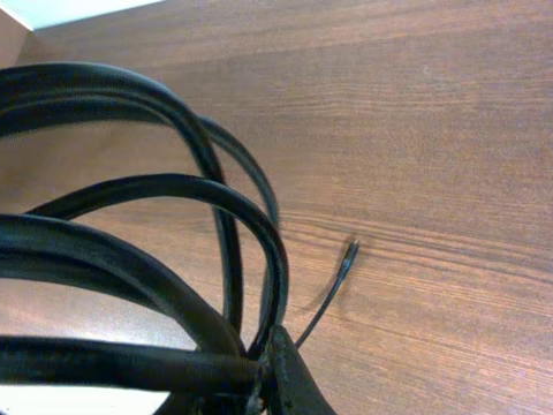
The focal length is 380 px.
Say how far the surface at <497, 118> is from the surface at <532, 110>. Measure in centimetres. It's about 3.1 cm.
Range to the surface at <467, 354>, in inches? Looks like 13.2 in.
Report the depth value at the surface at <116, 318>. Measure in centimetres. That's 49.8 cm.
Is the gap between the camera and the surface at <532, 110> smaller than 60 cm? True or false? True
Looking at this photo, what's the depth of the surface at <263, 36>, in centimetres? The depth is 55.5 cm.
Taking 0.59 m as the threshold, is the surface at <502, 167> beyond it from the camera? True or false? False
